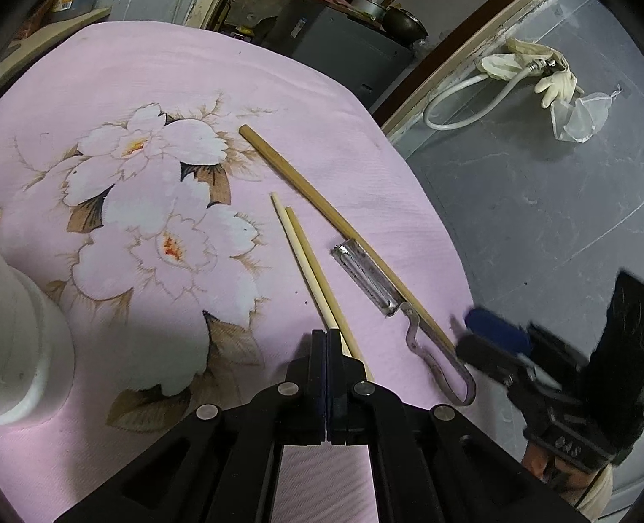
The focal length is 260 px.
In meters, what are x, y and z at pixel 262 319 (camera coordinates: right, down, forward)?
(-0.026, 0.026, 0.111)

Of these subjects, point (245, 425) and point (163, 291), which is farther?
point (163, 291)

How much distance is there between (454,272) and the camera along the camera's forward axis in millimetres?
220

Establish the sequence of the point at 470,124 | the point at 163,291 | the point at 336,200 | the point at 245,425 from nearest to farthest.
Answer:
the point at 245,425
the point at 163,291
the point at 336,200
the point at 470,124

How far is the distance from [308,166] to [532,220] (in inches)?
26.22

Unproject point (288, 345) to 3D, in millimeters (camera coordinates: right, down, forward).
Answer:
(-15, 38, 111)

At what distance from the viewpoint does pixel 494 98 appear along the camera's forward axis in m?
0.52

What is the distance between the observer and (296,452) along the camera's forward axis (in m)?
0.09

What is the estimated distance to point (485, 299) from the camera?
2.078 feet

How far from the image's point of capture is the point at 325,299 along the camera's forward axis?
0.438 feet

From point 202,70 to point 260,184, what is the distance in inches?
6.07

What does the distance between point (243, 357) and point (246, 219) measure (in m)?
0.07

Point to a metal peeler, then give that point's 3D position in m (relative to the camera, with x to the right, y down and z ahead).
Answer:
(367, 277), at (0.028, 0.010, 0.158)

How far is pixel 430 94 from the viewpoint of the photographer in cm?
64.9

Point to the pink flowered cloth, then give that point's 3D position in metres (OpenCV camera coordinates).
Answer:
(151, 92), at (-0.128, -0.130, 0.132)

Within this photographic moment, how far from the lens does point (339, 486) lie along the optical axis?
3.33 inches

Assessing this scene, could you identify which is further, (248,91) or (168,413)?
(248,91)

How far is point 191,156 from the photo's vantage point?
0.13m

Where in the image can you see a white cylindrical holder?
[21, 345]

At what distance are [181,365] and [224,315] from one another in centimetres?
2.9
